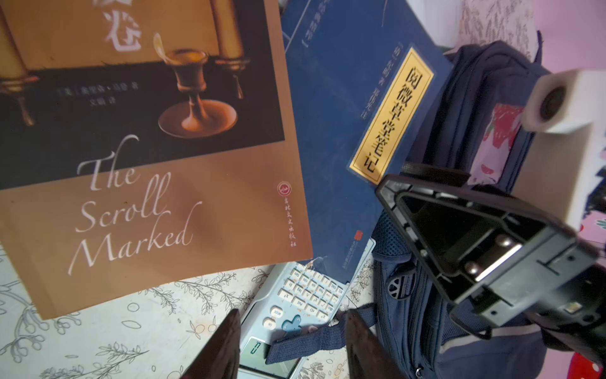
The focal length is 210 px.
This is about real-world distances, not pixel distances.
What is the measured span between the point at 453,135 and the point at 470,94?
3.4 centimetres

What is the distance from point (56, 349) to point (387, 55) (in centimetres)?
26.8

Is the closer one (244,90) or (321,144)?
(244,90)

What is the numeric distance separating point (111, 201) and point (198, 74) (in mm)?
74

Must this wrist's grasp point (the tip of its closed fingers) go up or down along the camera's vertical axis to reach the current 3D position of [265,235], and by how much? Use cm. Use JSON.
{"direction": "up", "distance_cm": 2.9}

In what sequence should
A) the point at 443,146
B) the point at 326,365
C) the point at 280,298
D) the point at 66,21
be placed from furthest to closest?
the point at 326,365
the point at 443,146
the point at 280,298
the point at 66,21

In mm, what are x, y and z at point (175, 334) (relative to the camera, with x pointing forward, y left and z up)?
(150, 85, -90)

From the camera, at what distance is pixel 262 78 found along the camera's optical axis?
0.118m

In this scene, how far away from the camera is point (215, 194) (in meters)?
0.122

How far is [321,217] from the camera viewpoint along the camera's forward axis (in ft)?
0.511

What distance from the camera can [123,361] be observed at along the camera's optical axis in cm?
13.8

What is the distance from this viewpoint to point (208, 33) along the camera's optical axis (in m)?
0.109

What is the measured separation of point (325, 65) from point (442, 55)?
0.335ft

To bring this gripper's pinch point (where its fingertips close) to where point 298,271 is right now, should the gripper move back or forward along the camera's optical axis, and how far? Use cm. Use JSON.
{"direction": "forward", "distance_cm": 7.8}

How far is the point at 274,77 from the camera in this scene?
12.0 centimetres

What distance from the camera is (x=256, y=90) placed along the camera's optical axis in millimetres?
119

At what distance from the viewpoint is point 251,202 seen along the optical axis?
127 mm

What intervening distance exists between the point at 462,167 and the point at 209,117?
21.4cm

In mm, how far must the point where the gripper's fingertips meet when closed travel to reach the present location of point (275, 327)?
90

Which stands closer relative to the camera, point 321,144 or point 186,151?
point 186,151

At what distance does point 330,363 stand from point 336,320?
4.9cm

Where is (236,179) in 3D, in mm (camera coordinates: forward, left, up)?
(123, 34, 10)

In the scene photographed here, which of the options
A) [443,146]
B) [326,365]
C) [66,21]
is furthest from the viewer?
[326,365]

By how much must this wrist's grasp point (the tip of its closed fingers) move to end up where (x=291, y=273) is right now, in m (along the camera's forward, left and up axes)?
(0.075, 0.002, -0.005)

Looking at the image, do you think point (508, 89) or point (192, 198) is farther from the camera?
point (508, 89)

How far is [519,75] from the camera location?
0.669 feet

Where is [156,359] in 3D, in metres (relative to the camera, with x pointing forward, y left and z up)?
(0.147, 0.096, -0.104)
